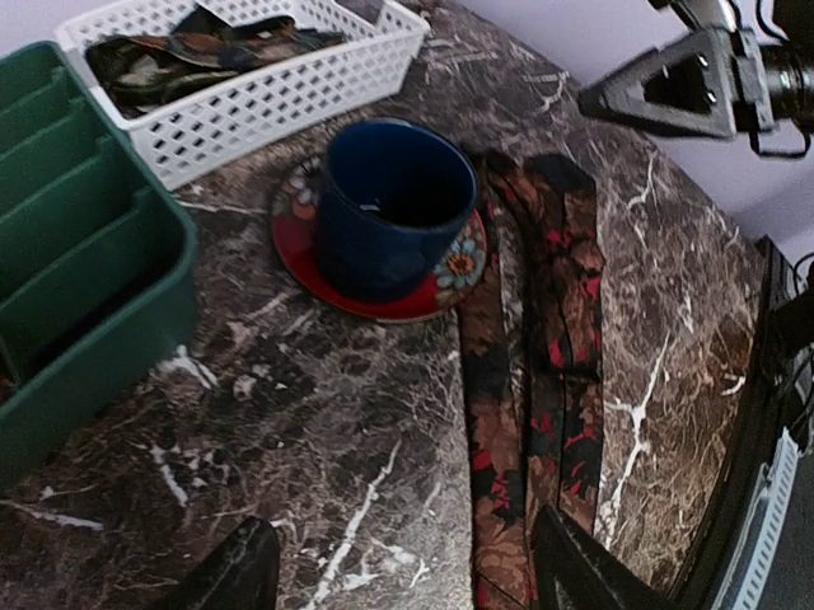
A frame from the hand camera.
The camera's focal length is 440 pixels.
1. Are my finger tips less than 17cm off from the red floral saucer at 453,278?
nope
